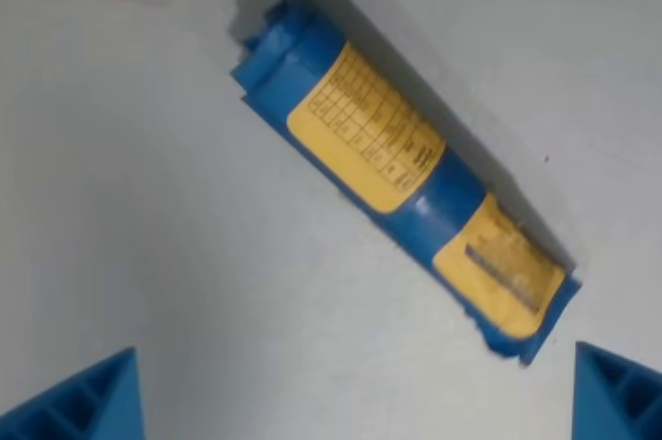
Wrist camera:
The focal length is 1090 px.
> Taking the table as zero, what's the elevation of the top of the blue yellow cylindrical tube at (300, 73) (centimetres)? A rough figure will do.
3
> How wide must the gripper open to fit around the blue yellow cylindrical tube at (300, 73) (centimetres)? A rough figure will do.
4
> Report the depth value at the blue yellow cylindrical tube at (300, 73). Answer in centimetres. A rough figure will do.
35
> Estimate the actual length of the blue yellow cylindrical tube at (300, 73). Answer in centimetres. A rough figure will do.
14
